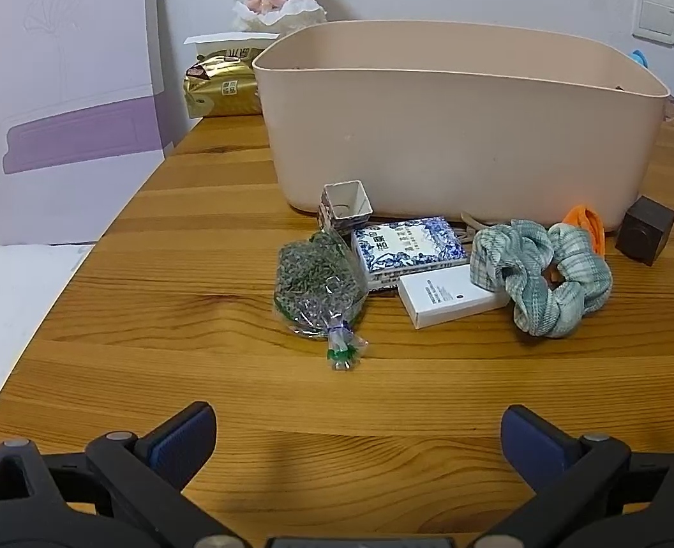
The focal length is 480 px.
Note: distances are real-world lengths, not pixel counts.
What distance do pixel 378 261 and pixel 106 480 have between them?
0.714 ft

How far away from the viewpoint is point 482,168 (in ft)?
0.965

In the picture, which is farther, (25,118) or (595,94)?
(25,118)

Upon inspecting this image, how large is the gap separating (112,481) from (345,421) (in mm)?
156

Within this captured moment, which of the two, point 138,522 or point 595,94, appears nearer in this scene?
point 138,522

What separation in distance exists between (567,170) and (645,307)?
0.340 feet

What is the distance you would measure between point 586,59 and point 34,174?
0.894 meters

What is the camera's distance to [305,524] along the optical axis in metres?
0.180

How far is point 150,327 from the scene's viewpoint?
0.925 ft

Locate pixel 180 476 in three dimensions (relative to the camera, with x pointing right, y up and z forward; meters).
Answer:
(-0.042, -0.053, 0.114)

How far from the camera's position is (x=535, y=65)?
41.0cm

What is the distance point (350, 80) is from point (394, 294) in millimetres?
133

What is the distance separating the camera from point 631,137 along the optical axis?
0.256 m

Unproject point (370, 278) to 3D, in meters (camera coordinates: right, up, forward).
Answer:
(0.020, -0.003, 0.280)

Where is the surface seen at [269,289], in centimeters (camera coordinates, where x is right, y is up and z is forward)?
(-4.3, -1.0, 30.1)

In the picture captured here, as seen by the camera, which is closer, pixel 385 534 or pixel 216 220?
pixel 385 534

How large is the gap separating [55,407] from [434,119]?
28.5 centimetres

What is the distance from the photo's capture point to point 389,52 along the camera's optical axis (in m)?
0.436

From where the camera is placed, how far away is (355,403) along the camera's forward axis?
229mm

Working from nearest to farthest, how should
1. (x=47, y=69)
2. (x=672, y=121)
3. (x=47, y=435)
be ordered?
1. (x=47, y=435)
2. (x=672, y=121)
3. (x=47, y=69)

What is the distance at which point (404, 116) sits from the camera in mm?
281

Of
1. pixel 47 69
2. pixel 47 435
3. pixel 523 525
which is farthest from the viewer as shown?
pixel 47 69

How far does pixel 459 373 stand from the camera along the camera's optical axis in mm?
237
